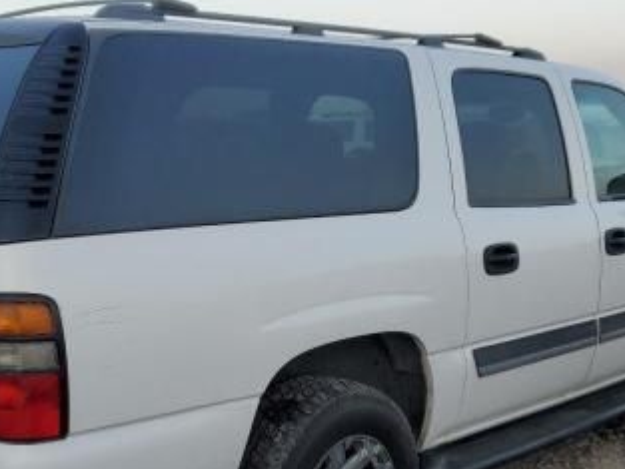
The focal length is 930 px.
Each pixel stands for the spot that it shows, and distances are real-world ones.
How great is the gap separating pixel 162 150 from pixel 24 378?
2.34 feet

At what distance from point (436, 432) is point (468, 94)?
1.23m

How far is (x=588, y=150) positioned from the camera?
400cm

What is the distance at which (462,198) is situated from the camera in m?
3.29

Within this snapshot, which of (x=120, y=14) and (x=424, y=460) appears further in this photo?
(x=424, y=460)

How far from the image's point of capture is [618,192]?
13.5 feet

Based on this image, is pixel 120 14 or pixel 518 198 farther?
pixel 518 198

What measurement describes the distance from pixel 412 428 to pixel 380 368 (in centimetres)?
30

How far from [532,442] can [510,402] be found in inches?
6.9

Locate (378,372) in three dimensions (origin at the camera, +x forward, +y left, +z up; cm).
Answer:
(320, -23, -48)

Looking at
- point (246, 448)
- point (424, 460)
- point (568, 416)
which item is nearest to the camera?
point (246, 448)

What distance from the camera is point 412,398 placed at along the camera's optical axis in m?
3.30

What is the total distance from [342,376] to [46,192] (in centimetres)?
128

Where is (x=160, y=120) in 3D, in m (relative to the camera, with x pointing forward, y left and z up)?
(2.51, 0.41, 0.30)

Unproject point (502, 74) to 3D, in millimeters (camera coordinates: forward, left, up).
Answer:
(3713, -729, 611)

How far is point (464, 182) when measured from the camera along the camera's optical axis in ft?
10.9

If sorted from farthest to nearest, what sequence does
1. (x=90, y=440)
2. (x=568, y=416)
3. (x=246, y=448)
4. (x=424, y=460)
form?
1. (x=568, y=416)
2. (x=424, y=460)
3. (x=246, y=448)
4. (x=90, y=440)

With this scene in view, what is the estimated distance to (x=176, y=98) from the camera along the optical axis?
2.57 meters

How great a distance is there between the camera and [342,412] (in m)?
2.78

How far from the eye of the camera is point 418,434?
330 centimetres

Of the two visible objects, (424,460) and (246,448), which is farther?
(424,460)

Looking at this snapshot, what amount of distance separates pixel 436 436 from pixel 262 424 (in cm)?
86

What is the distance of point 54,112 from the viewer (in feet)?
7.57
